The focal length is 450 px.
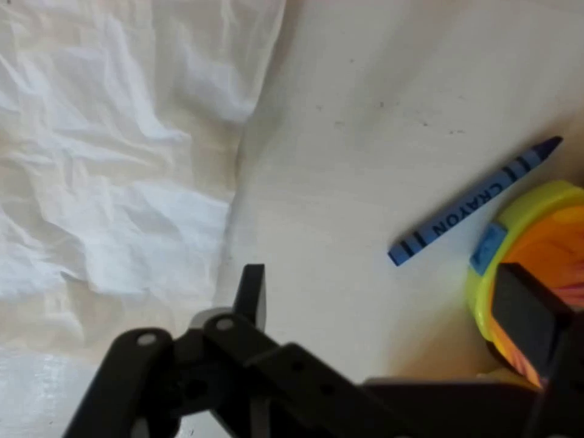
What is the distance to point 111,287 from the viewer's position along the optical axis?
18.7 centimetres

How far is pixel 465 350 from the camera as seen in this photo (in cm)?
22.6

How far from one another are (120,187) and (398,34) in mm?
118

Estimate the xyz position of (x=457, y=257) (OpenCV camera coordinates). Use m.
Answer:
(0.076, 0.018, 0.204)

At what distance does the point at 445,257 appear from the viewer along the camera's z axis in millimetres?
203

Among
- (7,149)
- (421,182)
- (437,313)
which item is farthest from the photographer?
(437,313)

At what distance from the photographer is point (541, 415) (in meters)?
0.074

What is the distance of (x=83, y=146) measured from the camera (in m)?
0.161

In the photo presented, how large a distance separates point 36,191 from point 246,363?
118 mm

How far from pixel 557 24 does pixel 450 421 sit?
158mm

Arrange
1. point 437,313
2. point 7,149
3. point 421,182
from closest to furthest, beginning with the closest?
point 7,149, point 421,182, point 437,313

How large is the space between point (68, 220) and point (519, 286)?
163mm

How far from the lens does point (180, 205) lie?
174 millimetres

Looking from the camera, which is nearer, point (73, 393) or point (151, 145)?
point (151, 145)

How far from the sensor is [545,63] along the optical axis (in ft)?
0.572

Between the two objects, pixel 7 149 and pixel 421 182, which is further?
pixel 421 182

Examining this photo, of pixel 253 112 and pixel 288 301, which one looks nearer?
pixel 253 112

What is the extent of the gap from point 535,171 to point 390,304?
0.283 ft

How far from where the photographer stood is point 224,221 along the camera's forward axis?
18.1cm

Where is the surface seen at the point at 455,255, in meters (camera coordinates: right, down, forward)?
(0.075, 0.017, 0.204)

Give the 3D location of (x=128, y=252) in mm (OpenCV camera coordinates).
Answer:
(-66, 14, 181)

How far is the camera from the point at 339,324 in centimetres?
21.0

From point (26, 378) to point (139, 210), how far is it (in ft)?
0.322
